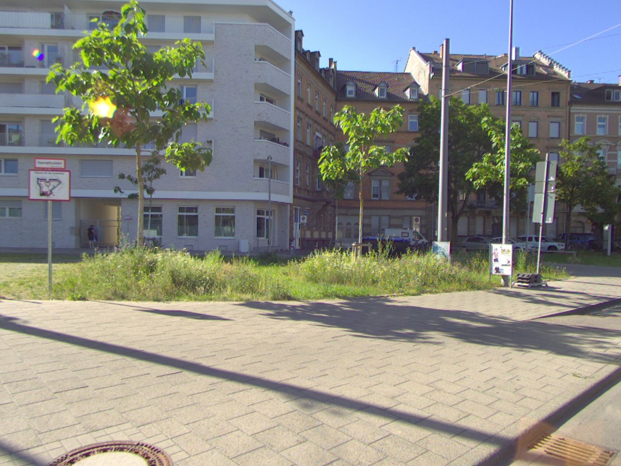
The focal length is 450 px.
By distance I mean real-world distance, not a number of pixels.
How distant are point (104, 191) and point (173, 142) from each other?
935 inches

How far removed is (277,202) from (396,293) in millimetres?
27847

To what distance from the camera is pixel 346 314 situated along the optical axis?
26.0ft

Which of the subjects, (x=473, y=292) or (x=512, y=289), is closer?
(x=473, y=292)

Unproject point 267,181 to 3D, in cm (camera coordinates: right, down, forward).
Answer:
(-327, -375, 3427)

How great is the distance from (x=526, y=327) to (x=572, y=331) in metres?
0.63

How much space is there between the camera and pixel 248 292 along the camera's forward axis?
30.8 feet

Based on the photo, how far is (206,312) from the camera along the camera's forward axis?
7.36m

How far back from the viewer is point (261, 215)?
1428 inches

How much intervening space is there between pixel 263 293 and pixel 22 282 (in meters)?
5.76

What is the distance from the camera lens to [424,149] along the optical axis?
33.6 meters

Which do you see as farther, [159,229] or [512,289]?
[159,229]

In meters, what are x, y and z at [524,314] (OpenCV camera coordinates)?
(4.07, 1.51, 9.06)

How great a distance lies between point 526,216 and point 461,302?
156 feet

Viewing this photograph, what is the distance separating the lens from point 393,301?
953 centimetres

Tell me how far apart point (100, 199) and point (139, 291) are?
30282mm

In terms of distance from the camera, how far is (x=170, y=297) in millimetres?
8883

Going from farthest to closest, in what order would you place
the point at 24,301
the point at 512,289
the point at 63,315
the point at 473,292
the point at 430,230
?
1. the point at 430,230
2. the point at 512,289
3. the point at 473,292
4. the point at 24,301
5. the point at 63,315

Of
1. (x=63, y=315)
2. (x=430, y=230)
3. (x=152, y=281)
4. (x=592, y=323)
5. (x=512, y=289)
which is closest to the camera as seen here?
(x=63, y=315)

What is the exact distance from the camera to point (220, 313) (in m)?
7.33

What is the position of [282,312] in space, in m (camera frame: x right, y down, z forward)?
(-0.49, 1.31, 7.80)

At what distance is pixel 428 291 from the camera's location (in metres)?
11.4

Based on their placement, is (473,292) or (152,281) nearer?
(152,281)
